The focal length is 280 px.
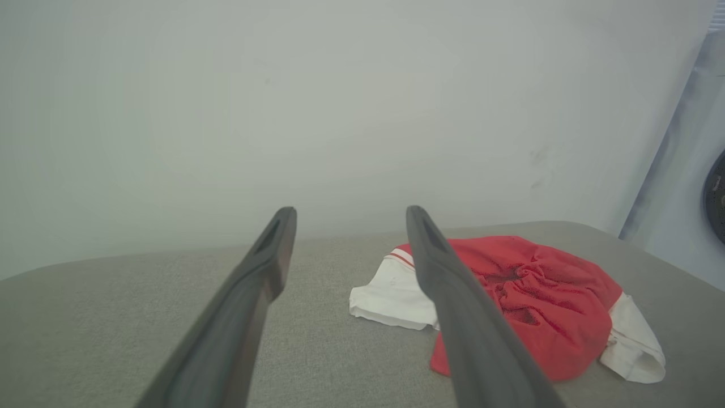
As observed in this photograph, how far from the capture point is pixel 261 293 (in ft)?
0.241

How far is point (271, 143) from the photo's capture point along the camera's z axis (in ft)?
1.900

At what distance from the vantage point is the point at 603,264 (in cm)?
44.5

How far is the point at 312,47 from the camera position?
0.537 m

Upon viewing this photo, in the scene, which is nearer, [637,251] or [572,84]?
[637,251]

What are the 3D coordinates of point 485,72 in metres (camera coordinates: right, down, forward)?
(0.297, -0.292, 0.647)

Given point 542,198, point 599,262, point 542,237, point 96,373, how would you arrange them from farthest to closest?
point 542,198 → point 542,237 → point 599,262 → point 96,373

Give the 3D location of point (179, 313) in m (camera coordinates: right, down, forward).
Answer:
(-0.201, 0.131, 0.301)

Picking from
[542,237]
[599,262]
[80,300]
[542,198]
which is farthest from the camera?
[542,198]

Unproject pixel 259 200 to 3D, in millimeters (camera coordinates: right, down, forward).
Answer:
(-225, 12, 615)

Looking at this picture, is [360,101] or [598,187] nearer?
[360,101]

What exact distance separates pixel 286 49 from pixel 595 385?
652 millimetres

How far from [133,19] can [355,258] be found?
0.549m

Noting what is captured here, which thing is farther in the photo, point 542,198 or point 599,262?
point 542,198

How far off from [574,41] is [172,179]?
1.008 m

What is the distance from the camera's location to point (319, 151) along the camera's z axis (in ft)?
2.006

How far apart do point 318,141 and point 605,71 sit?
82.2 cm

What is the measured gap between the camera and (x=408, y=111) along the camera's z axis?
632 millimetres

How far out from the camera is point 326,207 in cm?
66.3

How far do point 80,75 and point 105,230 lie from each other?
30.4cm

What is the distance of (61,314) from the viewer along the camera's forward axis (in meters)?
0.289

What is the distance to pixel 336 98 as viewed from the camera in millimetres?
582

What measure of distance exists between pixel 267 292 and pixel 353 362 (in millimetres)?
224
